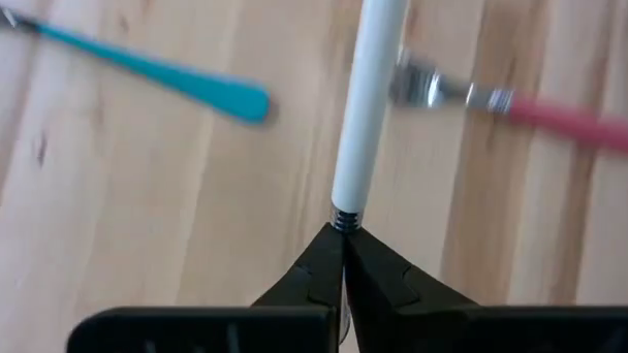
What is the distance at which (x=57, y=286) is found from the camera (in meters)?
0.156

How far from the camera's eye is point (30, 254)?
15.5cm

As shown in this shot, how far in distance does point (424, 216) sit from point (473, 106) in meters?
0.071

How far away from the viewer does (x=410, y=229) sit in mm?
183

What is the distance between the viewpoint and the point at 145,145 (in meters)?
0.167

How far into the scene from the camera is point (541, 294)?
191mm

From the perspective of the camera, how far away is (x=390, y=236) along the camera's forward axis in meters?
0.181

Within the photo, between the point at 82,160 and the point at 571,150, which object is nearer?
the point at 82,160

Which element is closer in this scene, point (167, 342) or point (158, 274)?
point (167, 342)

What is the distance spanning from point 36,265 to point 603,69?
0.335m

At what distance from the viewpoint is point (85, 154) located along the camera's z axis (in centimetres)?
16.2

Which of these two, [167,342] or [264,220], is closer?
[167,342]

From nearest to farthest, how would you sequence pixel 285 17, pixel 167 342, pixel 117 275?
1. pixel 167 342
2. pixel 117 275
3. pixel 285 17

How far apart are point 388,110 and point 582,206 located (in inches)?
5.20

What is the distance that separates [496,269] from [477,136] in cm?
7.7

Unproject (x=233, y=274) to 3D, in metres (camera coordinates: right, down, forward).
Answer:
(-0.040, 0.049, 0.168)

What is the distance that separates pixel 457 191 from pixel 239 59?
0.140m

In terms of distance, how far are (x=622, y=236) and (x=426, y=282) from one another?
8.42 inches

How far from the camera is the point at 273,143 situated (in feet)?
0.577

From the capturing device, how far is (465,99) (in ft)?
0.635

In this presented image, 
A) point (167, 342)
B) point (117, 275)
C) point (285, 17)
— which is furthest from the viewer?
point (285, 17)

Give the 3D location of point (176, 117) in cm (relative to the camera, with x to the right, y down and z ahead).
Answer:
(-7.0, -3.0, 17.0)

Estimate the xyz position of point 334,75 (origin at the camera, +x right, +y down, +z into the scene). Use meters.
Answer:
(0.011, -0.055, 0.183)
